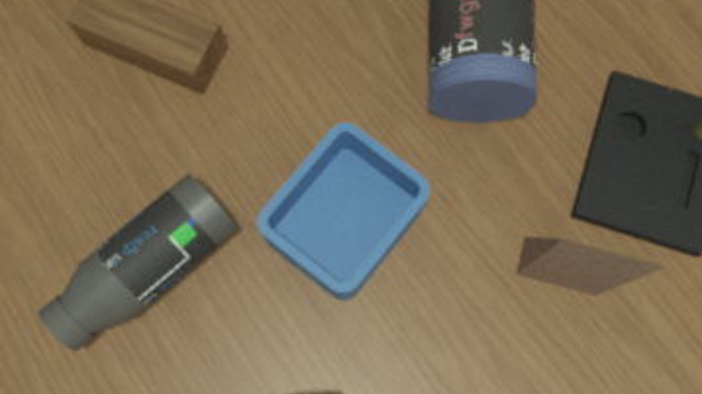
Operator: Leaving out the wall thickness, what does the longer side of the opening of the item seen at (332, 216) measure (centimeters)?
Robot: ~7.1cm
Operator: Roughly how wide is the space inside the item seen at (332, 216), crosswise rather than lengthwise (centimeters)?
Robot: ~5.7cm
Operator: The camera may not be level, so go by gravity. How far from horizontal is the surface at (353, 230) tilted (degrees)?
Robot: ~0 degrees
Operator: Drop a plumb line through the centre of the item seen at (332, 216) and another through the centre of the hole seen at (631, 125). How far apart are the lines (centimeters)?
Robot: ~18.4cm
